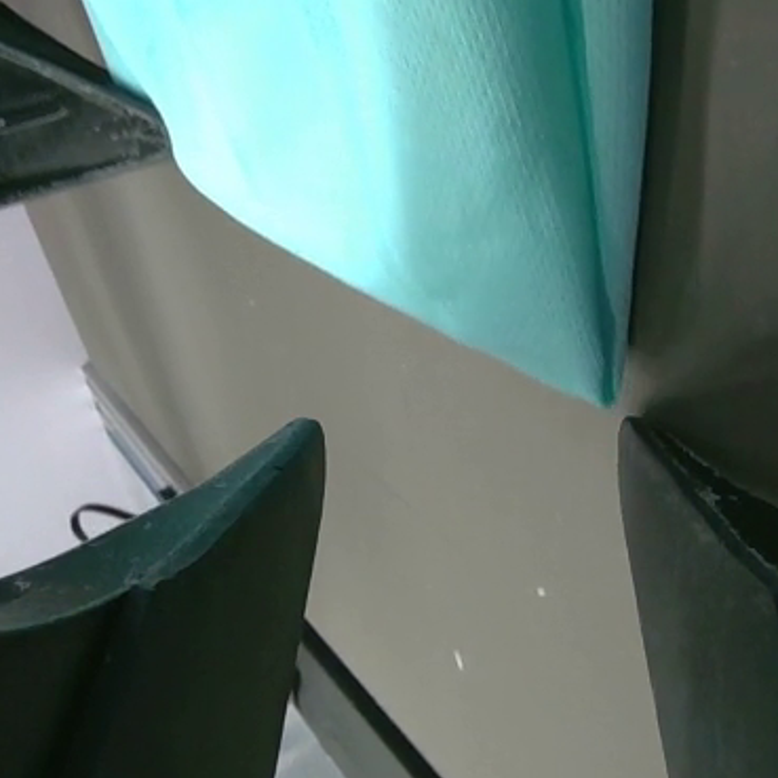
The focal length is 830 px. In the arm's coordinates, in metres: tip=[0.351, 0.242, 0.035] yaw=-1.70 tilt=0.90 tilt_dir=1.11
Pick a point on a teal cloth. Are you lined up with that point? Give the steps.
Teal cloth: pixel (378, 11)
Spot straight below the gripper: (565, 378)
Gap right in the picture ≈ -0.015 m
Gap up in the picture ≈ 0.071 m
Picture right, in the arm's axes = (cos(yaw), sin(yaw)) = (cos(-1.70), sin(-1.70)) = (-0.129, -0.992)
Picture up, in the arm's axes = (-sin(yaw), cos(yaw)) = (0.992, -0.129)
Move = gap right × picture right + gap up × picture up = -0.015 × (-0.129, -0.992) + 0.071 × (0.992, -0.129) = (0.072, 0.006) m
New position = tip + move = (0.351, 0.242) + (0.072, 0.006) = (0.423, 0.248) m
Length of the move = √(0.072² + 0.006²) = 0.072 m
Lined up (within 0.02 m)? 0.072 ≥ 0.02, so no
